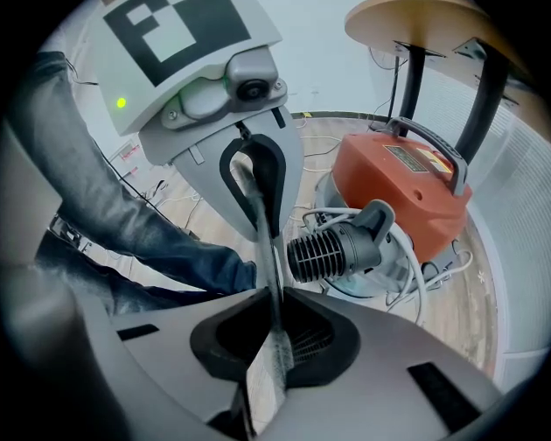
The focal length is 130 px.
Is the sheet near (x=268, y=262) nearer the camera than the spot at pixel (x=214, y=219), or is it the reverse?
the sheet near (x=268, y=262)
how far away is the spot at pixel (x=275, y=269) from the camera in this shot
12 centimetres
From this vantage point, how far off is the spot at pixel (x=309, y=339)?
6 centimetres
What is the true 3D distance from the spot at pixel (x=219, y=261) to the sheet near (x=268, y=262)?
30 centimetres
